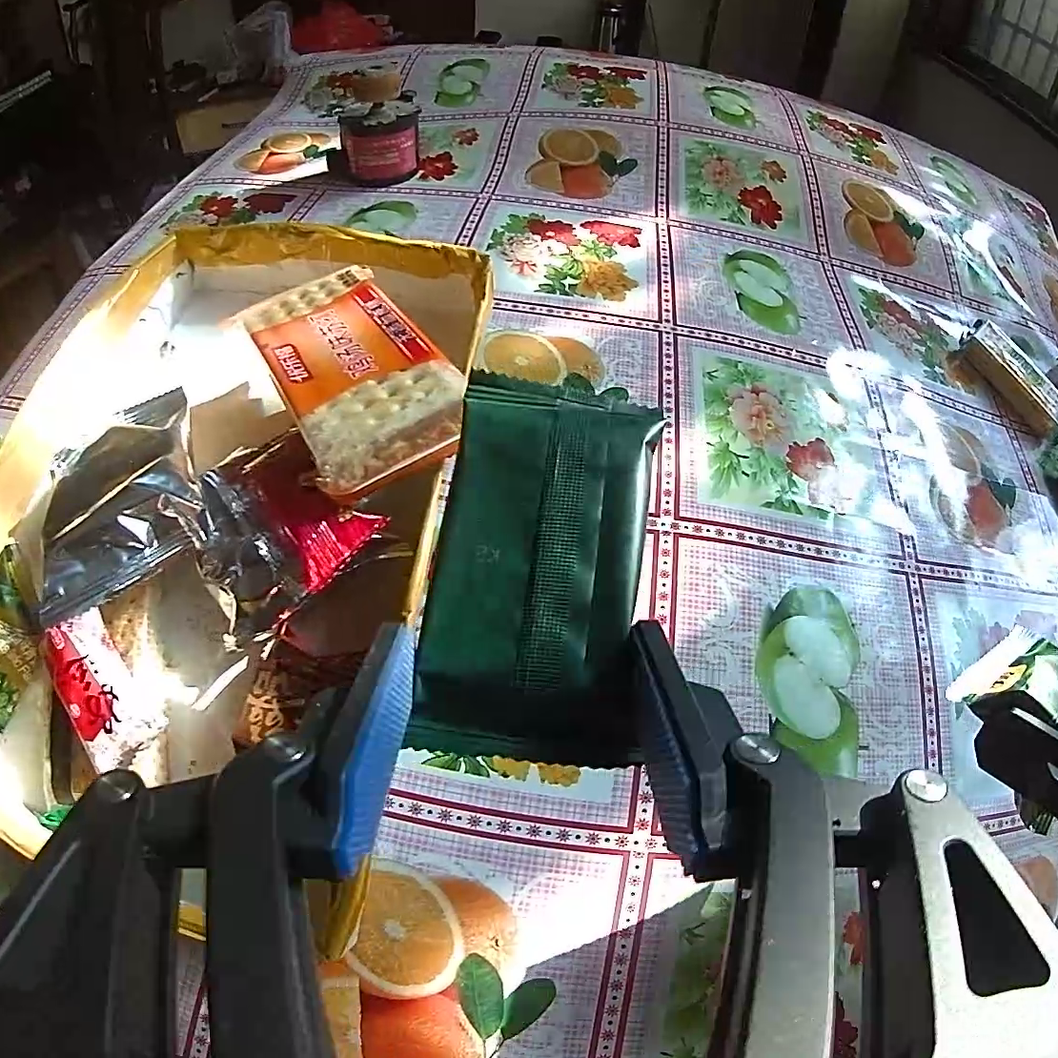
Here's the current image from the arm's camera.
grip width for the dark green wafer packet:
4.5cm
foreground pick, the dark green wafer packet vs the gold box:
The dark green wafer packet
